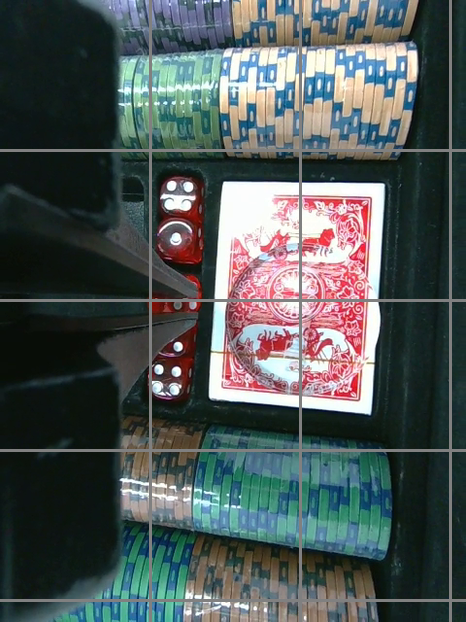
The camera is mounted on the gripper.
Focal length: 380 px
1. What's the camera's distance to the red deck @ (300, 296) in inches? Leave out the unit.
5.9
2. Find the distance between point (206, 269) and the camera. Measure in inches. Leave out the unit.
6.5
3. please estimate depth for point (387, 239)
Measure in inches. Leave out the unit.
5.8
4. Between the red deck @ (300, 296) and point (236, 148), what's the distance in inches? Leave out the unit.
2.5
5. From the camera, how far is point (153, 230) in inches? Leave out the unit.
6.6
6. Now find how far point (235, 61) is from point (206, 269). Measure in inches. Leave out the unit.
3.1
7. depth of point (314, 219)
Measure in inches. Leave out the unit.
5.9
